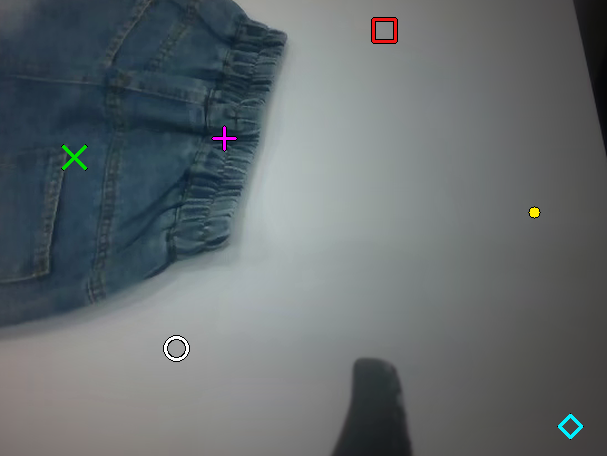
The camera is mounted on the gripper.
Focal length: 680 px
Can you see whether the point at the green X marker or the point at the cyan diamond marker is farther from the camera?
The point at the green X marker
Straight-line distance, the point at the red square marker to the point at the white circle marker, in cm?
31.4 centimeters
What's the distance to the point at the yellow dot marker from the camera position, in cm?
47.0 centimeters
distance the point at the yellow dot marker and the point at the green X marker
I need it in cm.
33.6 centimeters
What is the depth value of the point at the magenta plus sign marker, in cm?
50.4 centimeters
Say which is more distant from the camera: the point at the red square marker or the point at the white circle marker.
The point at the red square marker
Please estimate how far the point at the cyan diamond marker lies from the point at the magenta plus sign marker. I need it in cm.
29.9 centimeters
